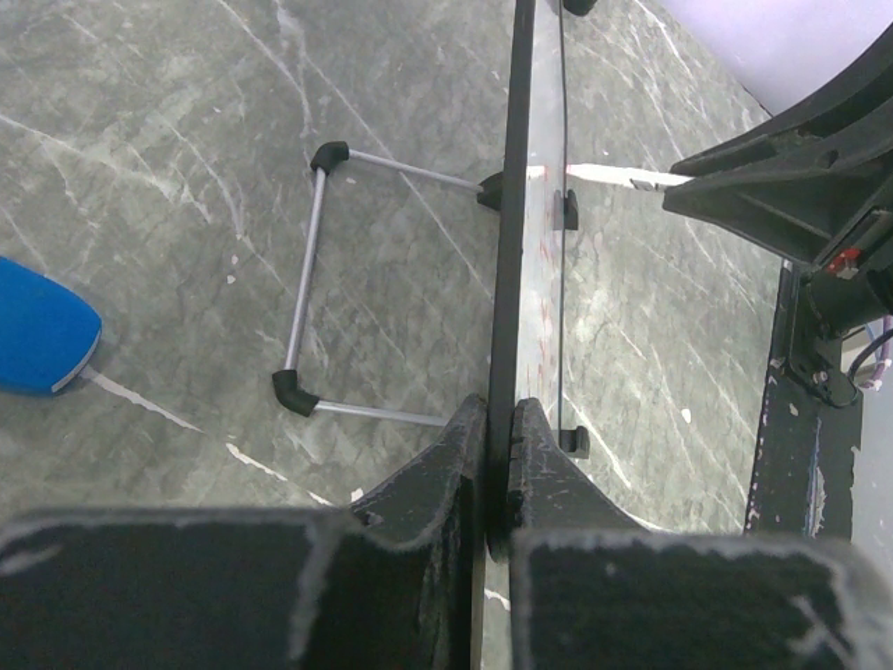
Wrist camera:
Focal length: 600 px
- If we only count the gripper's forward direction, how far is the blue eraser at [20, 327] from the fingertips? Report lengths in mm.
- Around 61 millimetres.
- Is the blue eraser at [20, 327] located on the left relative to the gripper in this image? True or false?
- True.
